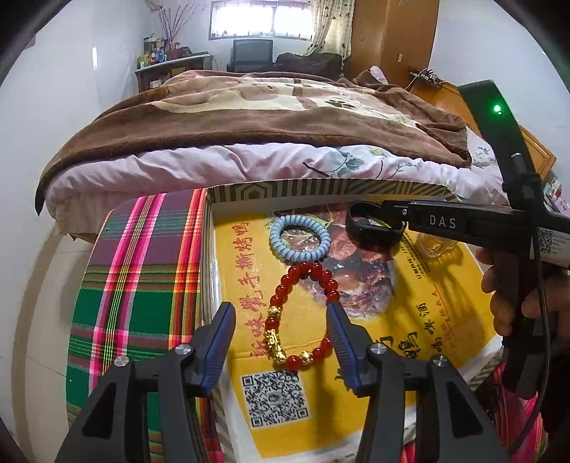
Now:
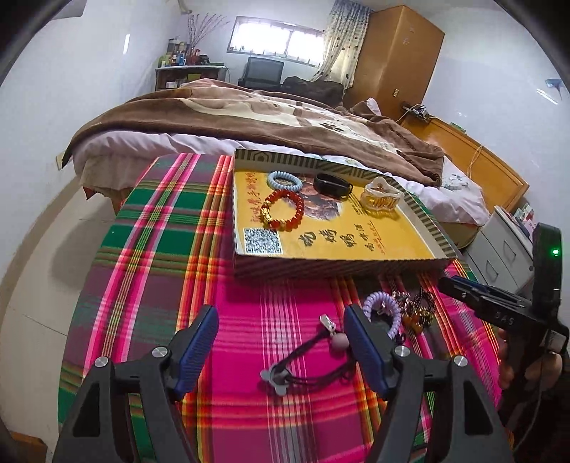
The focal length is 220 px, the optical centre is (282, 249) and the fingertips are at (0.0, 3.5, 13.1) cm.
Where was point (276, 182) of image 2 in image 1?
[286, 244]
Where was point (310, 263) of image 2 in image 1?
out of view
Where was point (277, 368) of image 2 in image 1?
out of view
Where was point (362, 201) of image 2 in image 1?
[419, 244]
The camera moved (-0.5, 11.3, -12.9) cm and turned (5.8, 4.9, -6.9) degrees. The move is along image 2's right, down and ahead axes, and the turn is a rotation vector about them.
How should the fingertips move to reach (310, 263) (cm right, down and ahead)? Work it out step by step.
Match in image 1: out of view, so can't triangulate
Depth ~ 18.8 cm
Right of the camera = (x - centre x) * depth / focal length = (310 - 282) * 18.8 / 220 = 2.4 cm
Down from the camera = (y - centre y) * depth / focal length = (263 - 249) * 18.8 / 220 = 1.2 cm
From the fingertips = (right, down, depth) - fingertips = (2.4, 1.2, 18.8) - (0.0, 3.5, 13.1) = (2.4, -2.3, 5.7) cm
Would closing now pinch that exact spot? no
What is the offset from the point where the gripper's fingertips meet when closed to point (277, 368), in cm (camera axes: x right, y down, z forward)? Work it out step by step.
Match in image 1: out of view, so can't triangulate
Depth ~ 13.9 cm
Right of the camera ~ -0.4 cm
Down from the camera ~ 8.4 cm
From the fingertips = (right, down, depth) - fingertips = (-0.4, 8.4, 13.9) - (0.0, 3.5, 13.1) = (-0.4, 4.9, 0.8) cm
Would closing now pinch that exact spot? no
